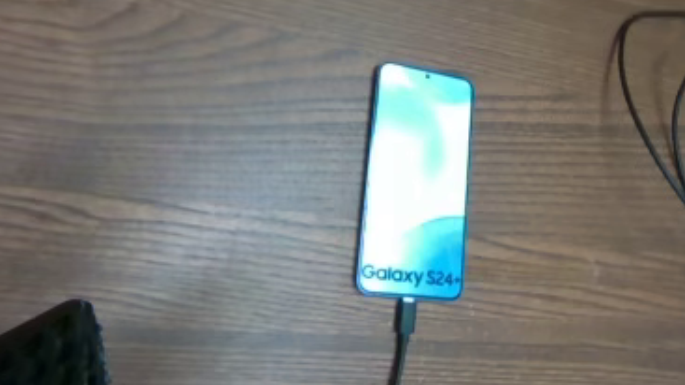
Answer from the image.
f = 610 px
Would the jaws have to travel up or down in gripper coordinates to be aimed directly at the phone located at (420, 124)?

It's down in the gripper's frame.

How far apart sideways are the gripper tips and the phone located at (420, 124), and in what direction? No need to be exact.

I'd say 2 cm to the right.

